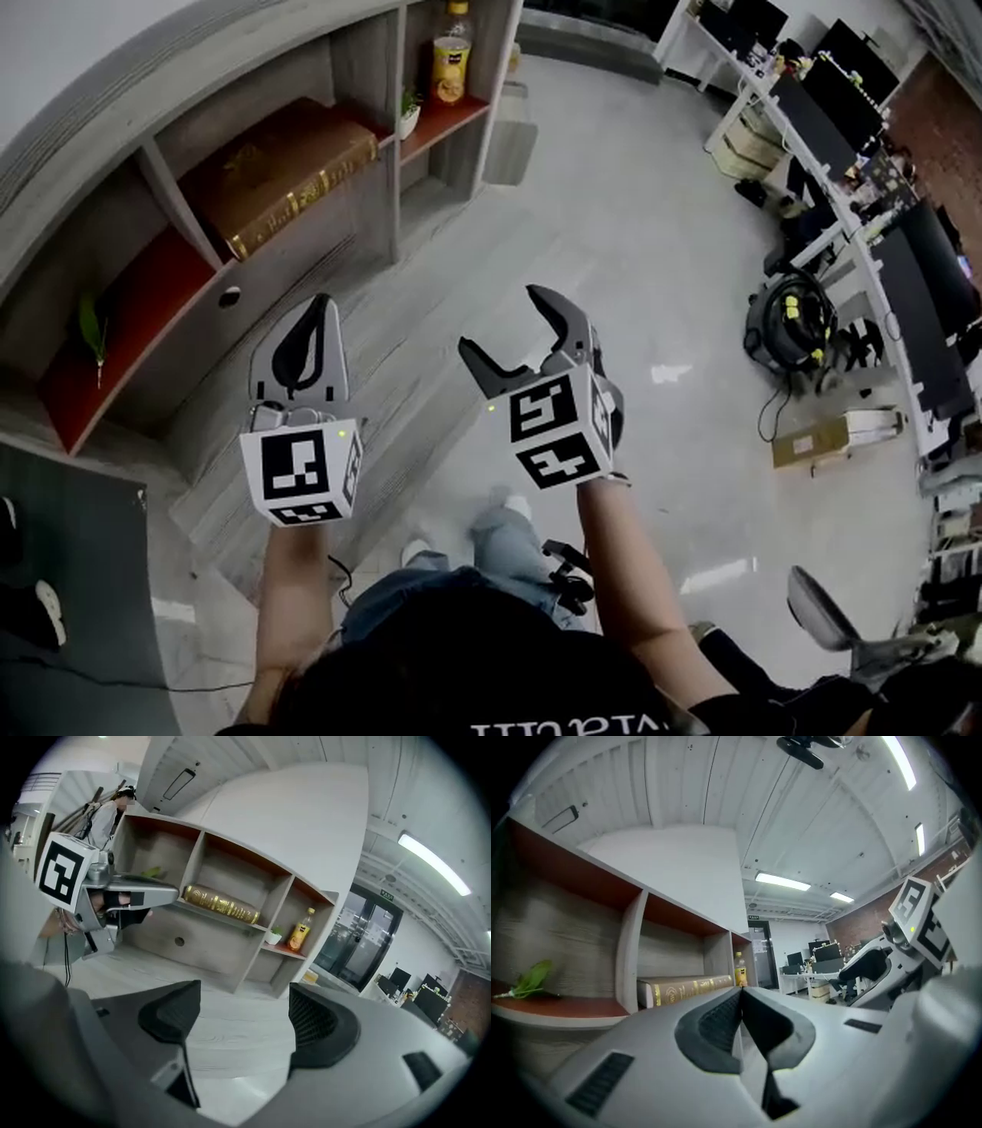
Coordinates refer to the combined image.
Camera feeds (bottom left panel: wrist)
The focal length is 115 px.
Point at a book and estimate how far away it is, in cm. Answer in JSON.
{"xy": [221, 905], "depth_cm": 31.3}
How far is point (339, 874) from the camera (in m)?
0.485
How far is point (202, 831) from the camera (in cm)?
25.3
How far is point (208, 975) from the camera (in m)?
0.528
